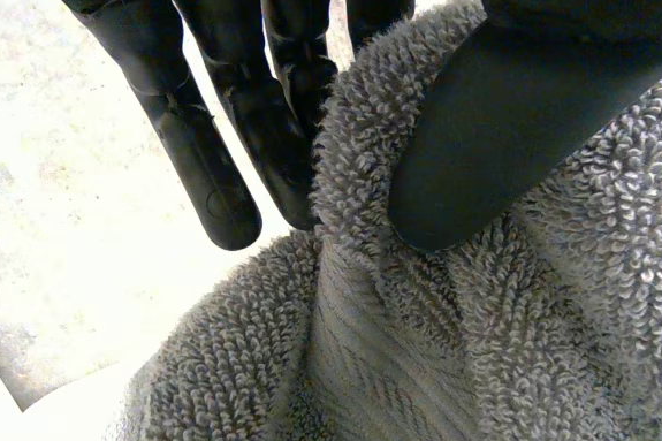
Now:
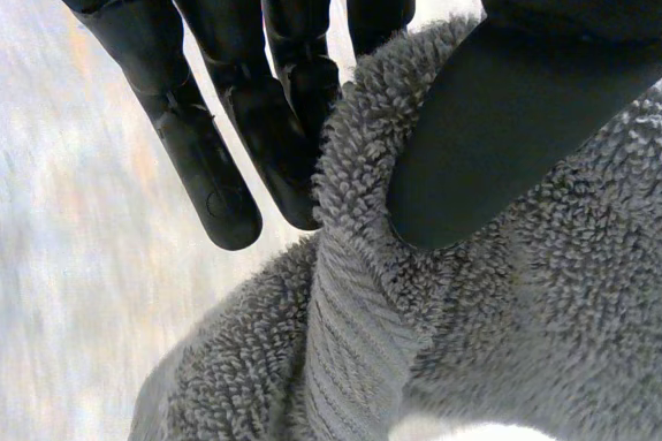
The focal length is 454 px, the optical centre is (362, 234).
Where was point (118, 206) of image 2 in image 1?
[53, 54]
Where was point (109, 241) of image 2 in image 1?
[54, 89]
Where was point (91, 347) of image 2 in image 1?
[62, 189]
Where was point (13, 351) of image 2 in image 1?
out of view
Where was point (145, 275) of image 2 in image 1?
[98, 121]
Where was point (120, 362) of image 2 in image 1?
[92, 200]
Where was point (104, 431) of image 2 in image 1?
[92, 258]
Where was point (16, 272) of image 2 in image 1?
out of view
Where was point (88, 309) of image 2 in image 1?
[50, 155]
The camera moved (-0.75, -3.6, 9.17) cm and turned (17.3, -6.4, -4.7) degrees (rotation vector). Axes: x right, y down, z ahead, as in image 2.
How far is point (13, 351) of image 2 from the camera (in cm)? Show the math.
In image 1: out of view, so can't triangulate
Depth by eye ≈ 49.7 cm
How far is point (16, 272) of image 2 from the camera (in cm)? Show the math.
In image 1: out of view, so can't triangulate
Depth by eye ≈ 50.6 cm
